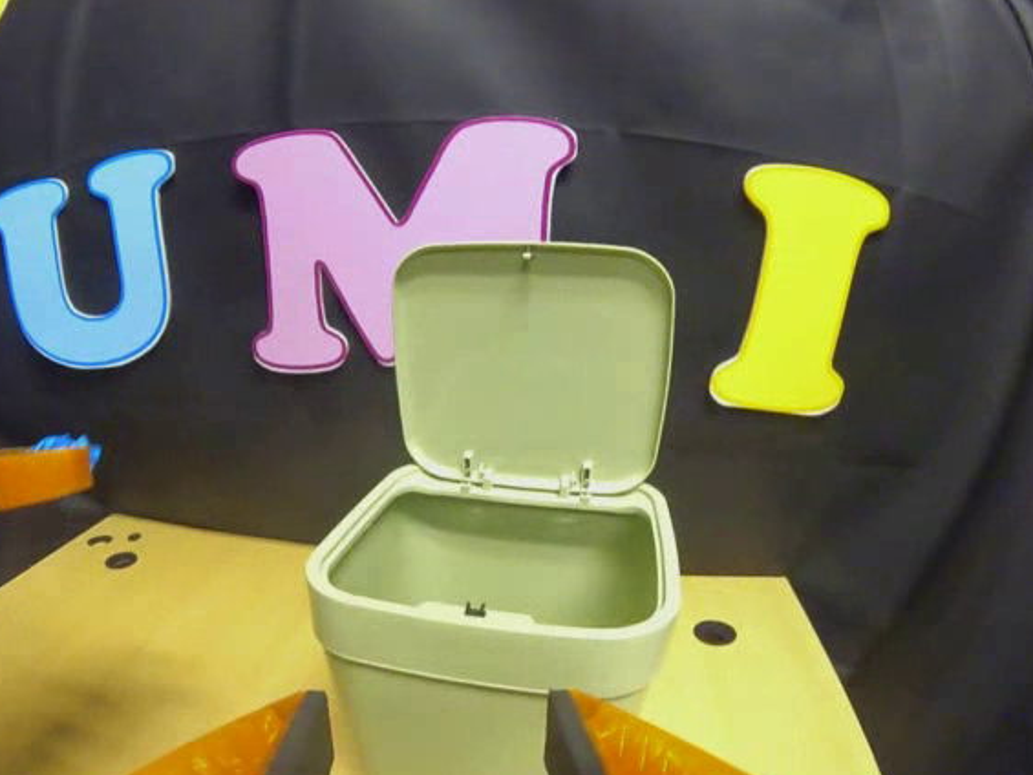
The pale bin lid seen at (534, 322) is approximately 0.190 m in width.
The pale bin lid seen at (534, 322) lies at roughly 0.376 m from the camera.
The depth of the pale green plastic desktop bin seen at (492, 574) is 0.492 m.
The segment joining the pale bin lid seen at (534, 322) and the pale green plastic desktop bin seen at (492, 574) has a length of 0.246 m.
